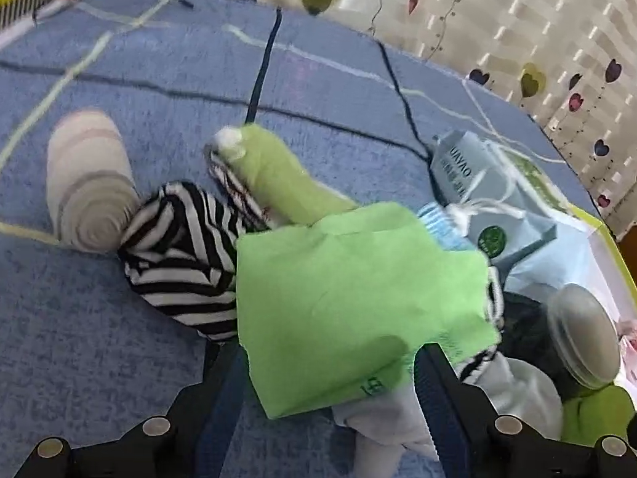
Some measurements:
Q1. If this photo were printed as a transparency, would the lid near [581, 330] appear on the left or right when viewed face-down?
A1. left

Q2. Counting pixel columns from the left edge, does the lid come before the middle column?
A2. no

